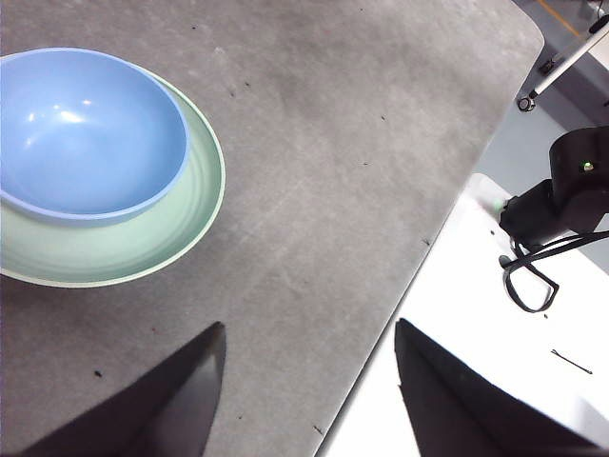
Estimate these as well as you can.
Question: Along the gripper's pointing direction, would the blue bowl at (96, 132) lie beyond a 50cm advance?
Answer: no

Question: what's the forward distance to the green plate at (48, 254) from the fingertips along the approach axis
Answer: 13.3cm

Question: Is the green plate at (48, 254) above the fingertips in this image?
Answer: yes

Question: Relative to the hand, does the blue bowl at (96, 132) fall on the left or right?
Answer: left

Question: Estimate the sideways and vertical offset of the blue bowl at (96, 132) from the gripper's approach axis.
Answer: 15.4cm to the left and 2.7cm up

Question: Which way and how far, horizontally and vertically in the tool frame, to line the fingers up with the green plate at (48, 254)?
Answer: 15.9cm to the left and 3.5cm down

